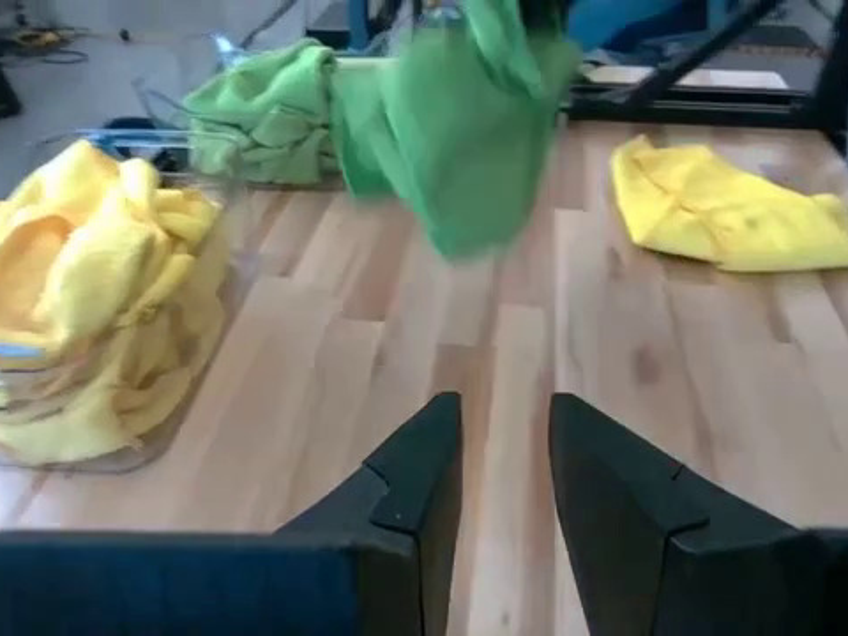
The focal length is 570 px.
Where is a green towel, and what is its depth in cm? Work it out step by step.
Position in the image: (262, 103)
Endpoints: (191, 113), (329, 110)
Span in the image = sqrt((329 - 191)^2 + (113 - 110)^2) = 138 px
Actual span ≈ 14.0 cm
Depth = focal length * actual span / span in the image = 570 * 14.0 / 138 = 57.8 cm
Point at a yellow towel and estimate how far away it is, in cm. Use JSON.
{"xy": [705, 212], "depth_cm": 51.2}
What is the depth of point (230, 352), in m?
0.430
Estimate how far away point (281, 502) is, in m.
0.341
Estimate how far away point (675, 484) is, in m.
0.069
